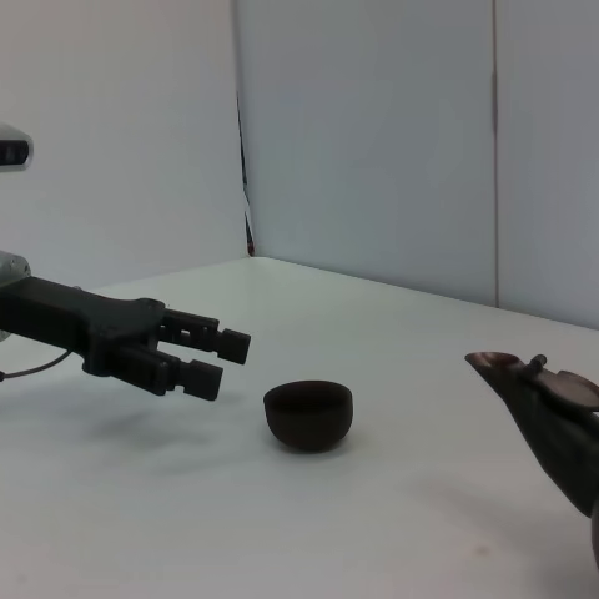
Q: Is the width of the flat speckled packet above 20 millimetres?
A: I'd need a view that shows the flat speckled packet, and this one doesn't.
Q: Any teacup in view?
A: Yes
